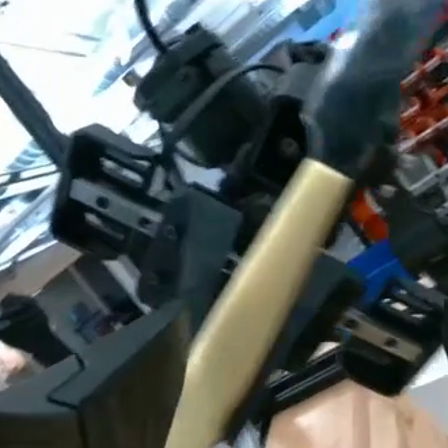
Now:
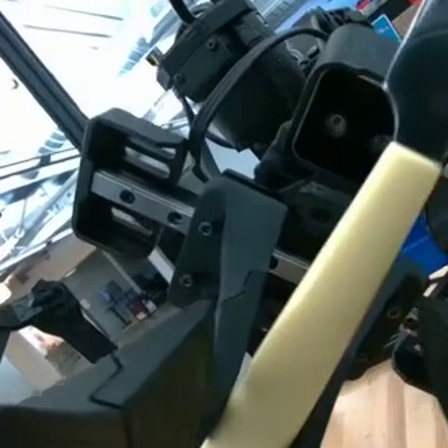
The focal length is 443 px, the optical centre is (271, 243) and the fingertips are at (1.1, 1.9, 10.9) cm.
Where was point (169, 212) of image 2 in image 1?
[139, 217]
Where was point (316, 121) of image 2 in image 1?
[273, 144]
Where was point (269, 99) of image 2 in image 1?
[234, 123]
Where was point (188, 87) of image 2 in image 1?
[160, 110]
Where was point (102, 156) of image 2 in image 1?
[81, 166]
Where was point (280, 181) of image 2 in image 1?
[239, 193]
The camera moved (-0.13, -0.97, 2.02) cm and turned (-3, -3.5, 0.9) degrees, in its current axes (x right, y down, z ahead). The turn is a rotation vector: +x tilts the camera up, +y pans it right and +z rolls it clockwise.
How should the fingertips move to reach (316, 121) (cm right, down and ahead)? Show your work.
In image 1: (273, 144)
Lens distortion: too large to triangulate
Depth ≈ 16.5 cm
Right of the camera = (x - centre x) · depth / focal length = (316 - 271) · 16.5 / 443 = 1.7 cm
Down from the camera = (y - centre y) · depth / focal length = (121 - 243) · 16.5 / 443 = -4.5 cm
From the fingertips = (right, down, depth) - fingertips = (1.7, -4.5, 16.5) - (1.1, 1.9, 10.9) = (0.6, -6.4, 5.6) cm
Would the fingertips close on that exact spot? no
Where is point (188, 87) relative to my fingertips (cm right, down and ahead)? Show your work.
In image 1: (160, 110)
Lens distortion: small
Without the rotation = (160, 110) rotated by (3, 3.5, -0.9) degrees = (184, 88)
Shift in x = 184 - 188 = -4 px, too small to triangulate
Depth ≈ 22.6 cm
Right of the camera = (x - centre x) · depth / focal length = (188 - 271) · 22.6 / 443 = -4.2 cm
Down from the camera = (y - centre y) · depth / focal length = (87 - 243) · 22.6 / 443 = -8.0 cm
From the fingertips = (right, down, depth) - fingertips = (-4.2, -8.0, 22.6) - (1.1, 1.9, 10.9) = (-5.3, -9.9, 11.7) cm
Would the fingertips close on that exact spot? no
